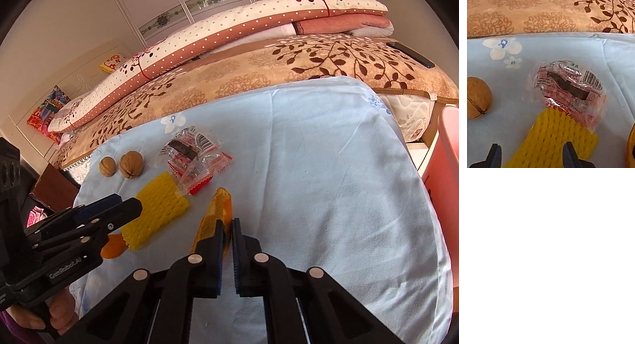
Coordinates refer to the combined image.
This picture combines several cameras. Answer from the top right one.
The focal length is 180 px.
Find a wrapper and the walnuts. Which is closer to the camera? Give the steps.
Wrapper: at (569, 93), depth ≈ 17.3 cm
Walnuts: at (472, 97), depth ≈ 14.2 cm
Comparison: 14.2 < 17.3
Answer: walnuts
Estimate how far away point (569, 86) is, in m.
0.17
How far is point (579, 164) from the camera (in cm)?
9.1
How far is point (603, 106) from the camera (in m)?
0.19
